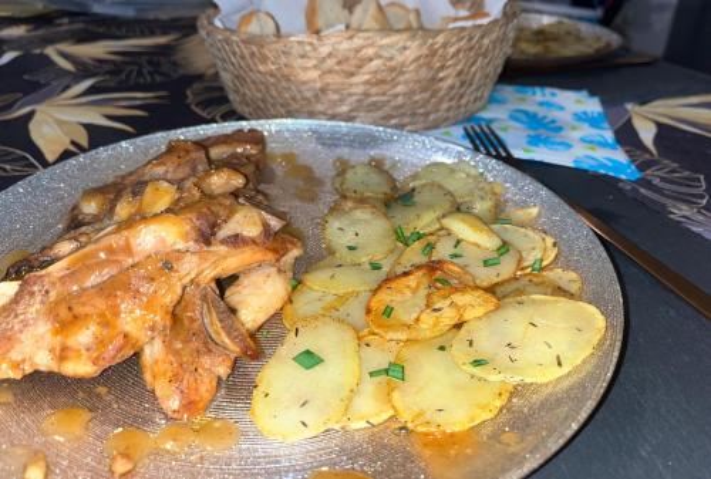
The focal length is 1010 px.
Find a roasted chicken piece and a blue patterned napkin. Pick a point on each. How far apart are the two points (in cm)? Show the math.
Roasted chicken piece: at (185, 360), depth ≈ 39.4 cm
Blue patterned napkin: at (552, 128), depth ≈ 64.1 cm
Difference in the image plane ≈ 22.5 cm
Depth difference = 64.1 - 39.4 = 24.7 cm
Distance = sqrt(difference in the image plane^2 + depth difference^2) = sqrt(22.5^2 + 24.7^2) = 33.4 cm
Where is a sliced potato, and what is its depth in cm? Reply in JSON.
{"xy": [529, 338], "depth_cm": 39.5}
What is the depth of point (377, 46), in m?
0.578
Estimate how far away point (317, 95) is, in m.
0.610
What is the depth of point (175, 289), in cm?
40.7
